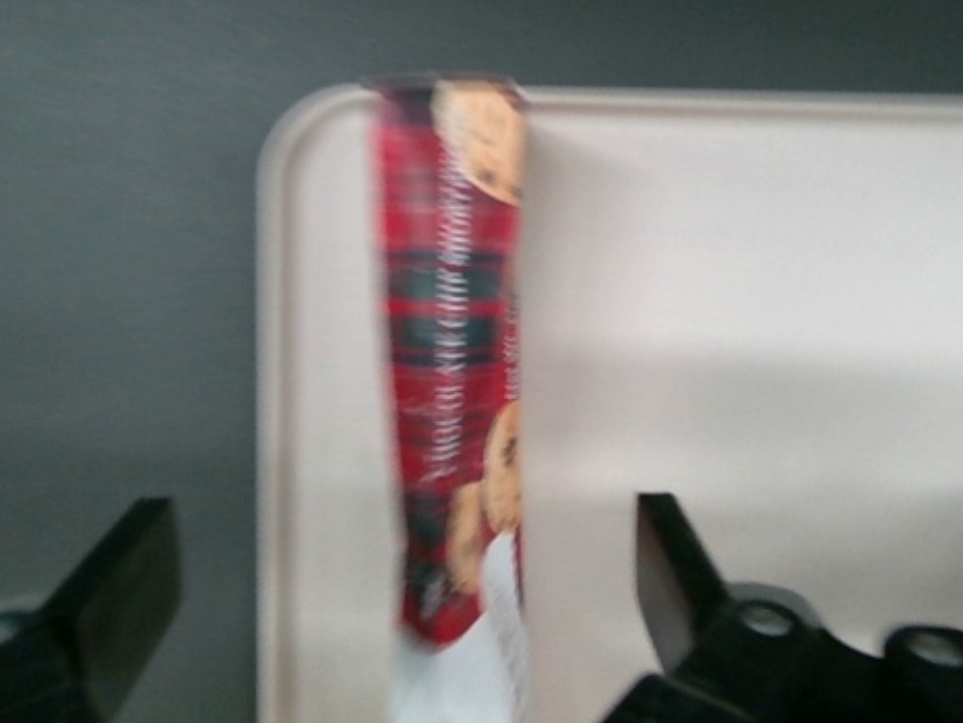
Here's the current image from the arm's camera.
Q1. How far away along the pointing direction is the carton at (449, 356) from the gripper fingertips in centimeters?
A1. I'd say 4.6 cm.

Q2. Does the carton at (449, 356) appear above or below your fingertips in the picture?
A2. The carton at (449, 356) appears above the fingertips in the picture.

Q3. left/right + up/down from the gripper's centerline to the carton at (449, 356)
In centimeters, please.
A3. That's 1.0 cm to the right and 1.6 cm up.

